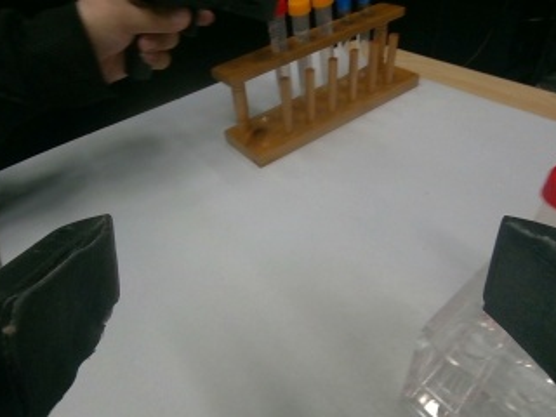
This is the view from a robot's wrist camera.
For this image, determine the depth of pixel <428, 270>. Tell me briefly.
About 27.0 centimetres.

How far off is pixel <117, 228> from pixel <336, 325>? Tell me briefly.
Around 20.9 centimetres.

Let me know whether pixel <336, 325> is farther from the camera than 30 centimetres.
no

How far is pixel <428, 270> to pixel <134, 162>? Tell me briefly.
roughly 31.1 centimetres

How much distance separates the camera from pixel <212, 247>? Tell me briefly.
I'd estimate 30.5 centimetres.

Tell me the distance from the camera to pixel <134, 162>. Tell me briefly.
Approximately 40.8 centimetres.

